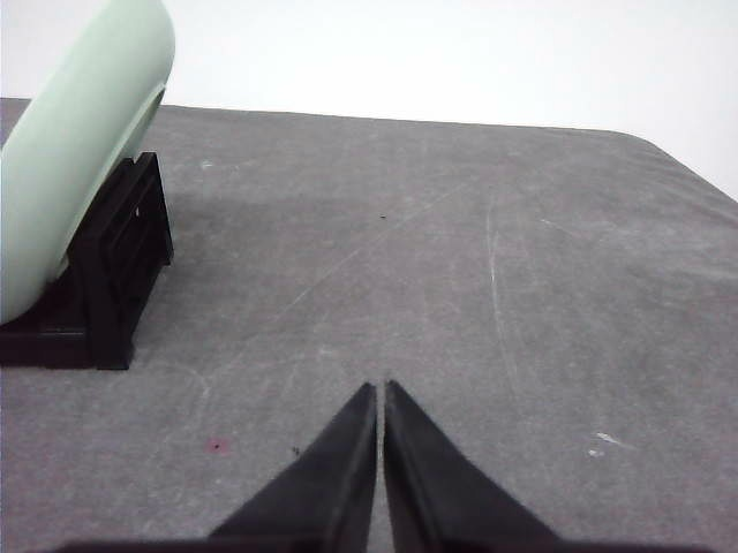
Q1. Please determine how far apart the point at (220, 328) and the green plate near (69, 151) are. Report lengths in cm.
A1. about 14.3 centimetres

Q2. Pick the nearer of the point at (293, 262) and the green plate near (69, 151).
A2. the green plate near (69, 151)

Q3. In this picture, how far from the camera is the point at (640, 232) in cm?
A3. about 47.7 centimetres

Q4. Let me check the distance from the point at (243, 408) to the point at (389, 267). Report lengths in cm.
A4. about 16.4 centimetres

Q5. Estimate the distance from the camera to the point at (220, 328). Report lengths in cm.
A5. about 31.8 centimetres

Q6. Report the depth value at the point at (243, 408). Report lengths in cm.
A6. about 26.8 centimetres

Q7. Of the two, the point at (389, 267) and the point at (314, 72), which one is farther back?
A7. the point at (314, 72)

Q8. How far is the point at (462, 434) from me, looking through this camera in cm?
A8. about 26.5 centimetres

